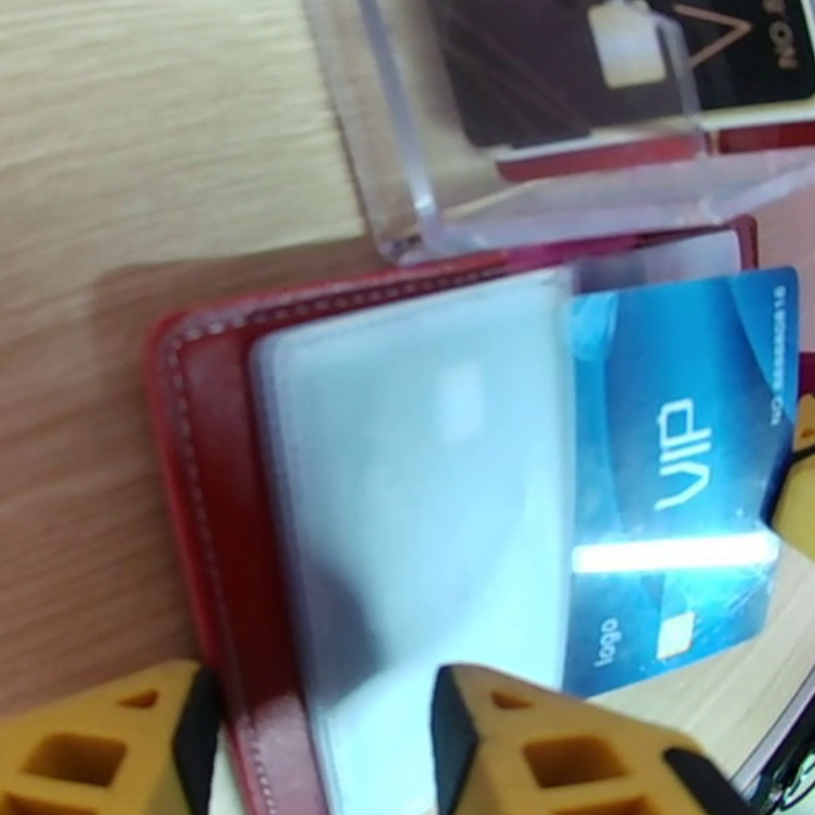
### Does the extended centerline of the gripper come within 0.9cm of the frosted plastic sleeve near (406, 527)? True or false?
False.

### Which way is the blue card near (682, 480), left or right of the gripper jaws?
right

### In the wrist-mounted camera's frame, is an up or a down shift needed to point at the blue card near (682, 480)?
Move the hand up.

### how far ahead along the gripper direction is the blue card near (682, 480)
About 3.2cm.

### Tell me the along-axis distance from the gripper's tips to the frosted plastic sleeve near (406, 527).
Roughly 1.6cm.

